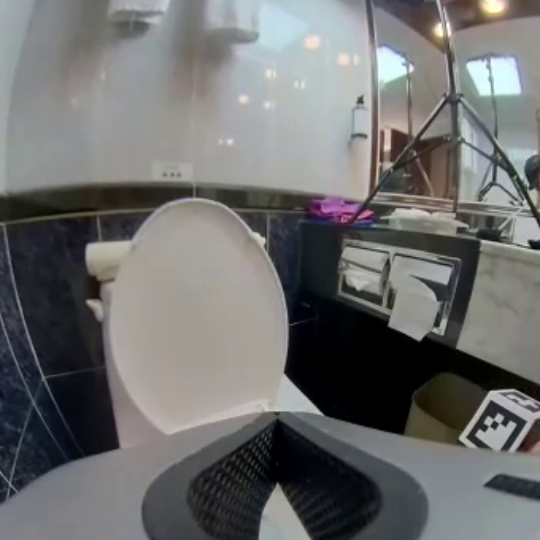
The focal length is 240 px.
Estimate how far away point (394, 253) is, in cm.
51.9
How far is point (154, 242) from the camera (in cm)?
39.3
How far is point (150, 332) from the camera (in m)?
0.394
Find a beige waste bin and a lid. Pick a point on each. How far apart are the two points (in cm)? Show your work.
Beige waste bin: at (448, 401), depth ≈ 71.0 cm
Lid: at (199, 324), depth ≈ 44.4 cm
Difference across the image ≈ 84.1 cm
Depth difference = 71.0 - 44.4 = 26.6 cm
Straight-line distance = √(difference across the image² + depth difference²) = √(84.1² + 26.6²) = 88.2 cm
